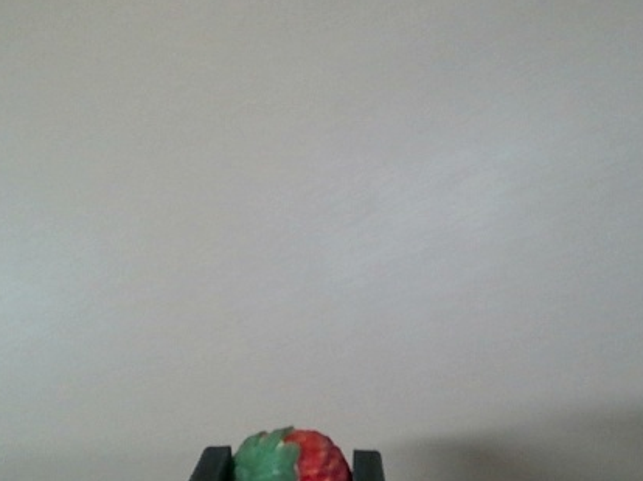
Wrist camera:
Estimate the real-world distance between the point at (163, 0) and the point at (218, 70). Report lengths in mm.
53 millimetres.
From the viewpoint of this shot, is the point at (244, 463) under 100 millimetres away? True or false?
False.
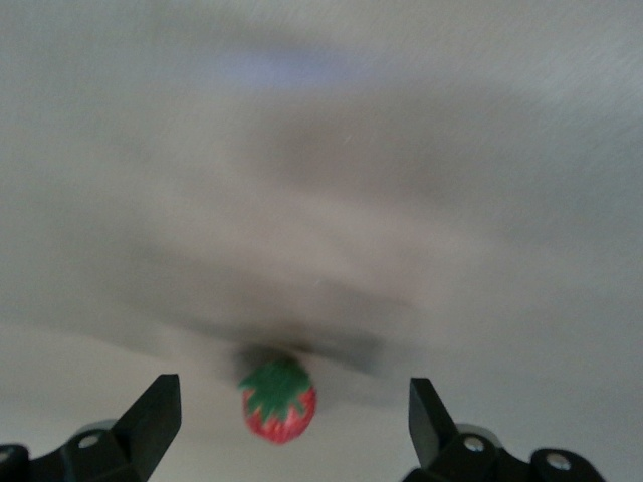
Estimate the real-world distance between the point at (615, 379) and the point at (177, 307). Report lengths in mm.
184 millimetres.
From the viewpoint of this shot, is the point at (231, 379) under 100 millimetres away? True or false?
False.
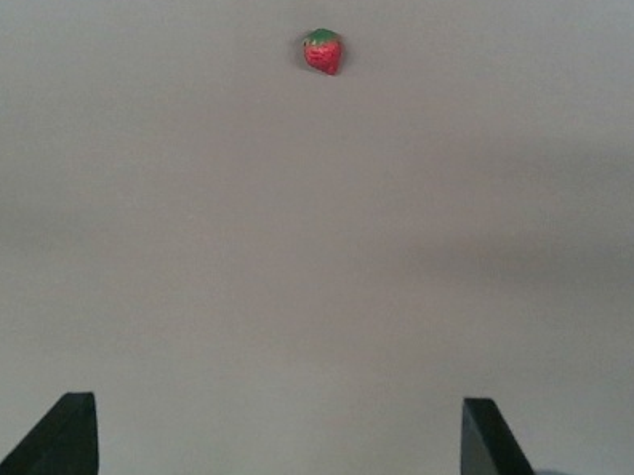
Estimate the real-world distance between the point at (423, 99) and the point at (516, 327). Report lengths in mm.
244 millimetres.
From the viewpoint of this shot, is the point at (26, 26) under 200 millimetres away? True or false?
False.
